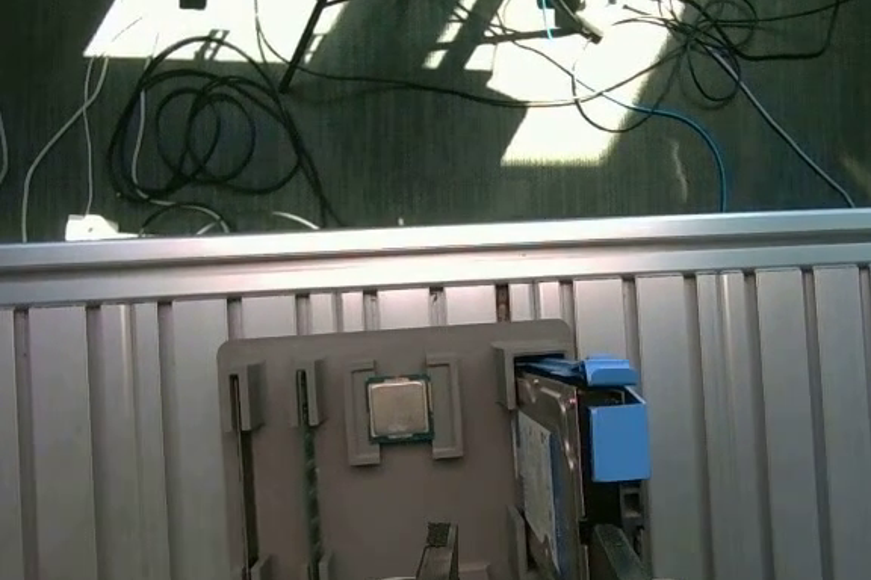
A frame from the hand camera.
How wide does the processor chip measure? Answer: 34mm
Compute the depth of the processor chip in camera coordinates. Answer: 339mm
